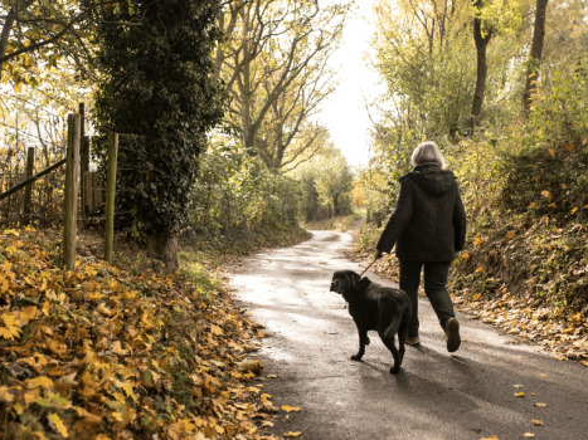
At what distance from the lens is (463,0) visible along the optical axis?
2129 centimetres

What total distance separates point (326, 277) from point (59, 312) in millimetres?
8070

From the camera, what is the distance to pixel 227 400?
3.87 meters

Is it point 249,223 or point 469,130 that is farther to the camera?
point 249,223

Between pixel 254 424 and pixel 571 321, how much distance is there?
4.28 meters

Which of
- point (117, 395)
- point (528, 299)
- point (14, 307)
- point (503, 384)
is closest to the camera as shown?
point (117, 395)

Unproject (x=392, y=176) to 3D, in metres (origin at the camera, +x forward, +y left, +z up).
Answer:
(15.89, -3.27, 1.44)

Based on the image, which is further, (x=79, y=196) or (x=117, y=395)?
(x=79, y=196)

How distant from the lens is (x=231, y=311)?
7.22 metres

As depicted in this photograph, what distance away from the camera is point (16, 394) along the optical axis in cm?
238

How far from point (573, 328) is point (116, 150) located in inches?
259

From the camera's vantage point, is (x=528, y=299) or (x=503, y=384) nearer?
(x=503, y=384)

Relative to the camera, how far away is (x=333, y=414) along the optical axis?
11.8ft

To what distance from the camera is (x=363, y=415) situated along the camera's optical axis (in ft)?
11.6

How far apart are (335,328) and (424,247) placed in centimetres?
190

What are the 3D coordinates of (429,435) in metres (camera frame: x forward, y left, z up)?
(3.19, -0.91, -1.44)

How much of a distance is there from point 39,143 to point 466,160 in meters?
9.15

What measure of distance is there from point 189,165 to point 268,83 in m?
19.8

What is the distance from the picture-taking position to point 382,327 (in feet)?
14.6

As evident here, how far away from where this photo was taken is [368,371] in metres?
4.54

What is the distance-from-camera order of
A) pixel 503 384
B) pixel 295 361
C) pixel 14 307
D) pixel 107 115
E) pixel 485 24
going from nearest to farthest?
pixel 14 307 → pixel 503 384 → pixel 295 361 → pixel 107 115 → pixel 485 24

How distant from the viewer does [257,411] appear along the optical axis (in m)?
3.75

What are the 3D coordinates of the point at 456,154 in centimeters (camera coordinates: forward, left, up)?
(1325, -452, 184)
